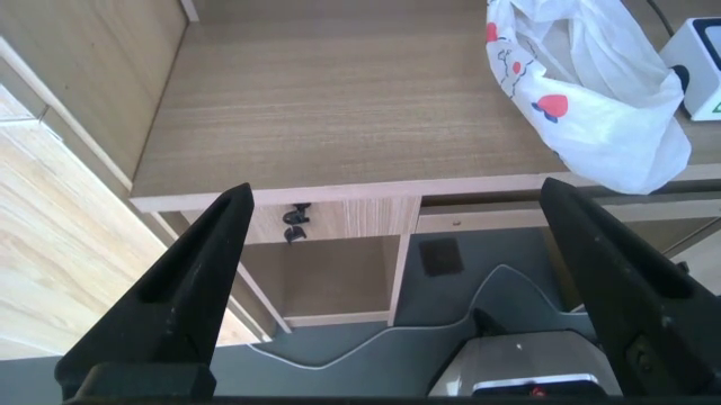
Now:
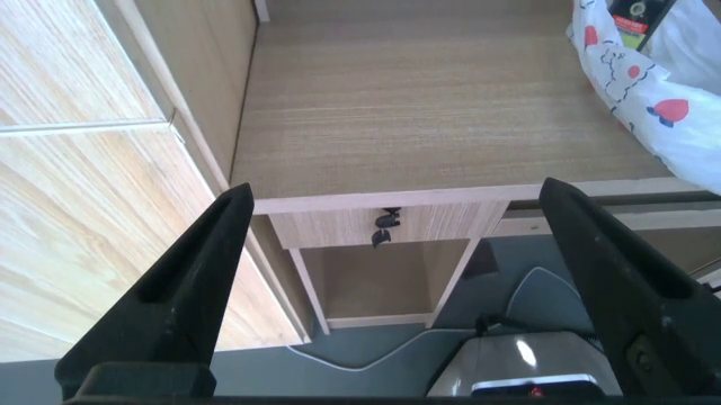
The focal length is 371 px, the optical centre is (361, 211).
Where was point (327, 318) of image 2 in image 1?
[284, 317]
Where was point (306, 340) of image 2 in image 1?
[266, 338]
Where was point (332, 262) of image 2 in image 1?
[293, 261]
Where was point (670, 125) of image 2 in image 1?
[555, 120]
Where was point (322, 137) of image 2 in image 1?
[231, 135]
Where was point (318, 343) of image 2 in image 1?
[278, 342]
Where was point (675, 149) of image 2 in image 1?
[563, 144]
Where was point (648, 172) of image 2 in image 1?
[547, 167]
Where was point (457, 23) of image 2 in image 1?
[386, 21]
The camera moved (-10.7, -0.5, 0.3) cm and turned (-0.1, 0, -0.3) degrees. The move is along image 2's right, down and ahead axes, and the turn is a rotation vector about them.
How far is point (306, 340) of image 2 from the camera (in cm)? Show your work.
Match in image 1: (266, 338)
Lens distortion: small
With the camera's turn undone = (266, 338) rotated by (0.1, 0, 0.3) degrees = (265, 337)
Disparity in x = 265 - 306 = -41 px
Pixels from centre = 265 - 361 = -96 px
Depth = (focal length · move right - pixels from centre · move ahead) / disparity = (371 · (-10.7) - (-96) · 0.3) / (-41) = (-3969.7 - (-28.8)) / (-41) = -3940.9 / (-41) = 96.1 cm
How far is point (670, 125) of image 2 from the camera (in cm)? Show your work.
Match in image 1: (555, 120)
Lens distortion: small
With the camera's turn undone = (555, 120) rotated by (0.1, 0, 0.3) degrees = (556, 120)
Disparity in x = 556 - 670 = -114 px
Pixels from centre = 556 - 361 = 195 px
Depth = (focal length · move right - pixels from centre · move ahead) / disparity = (371 · (-10.7) - 195 · 0.3) / (-114) = (-3969.7 - 58.5) / (-114) = -4028.2 / (-114) = 35.3 cm
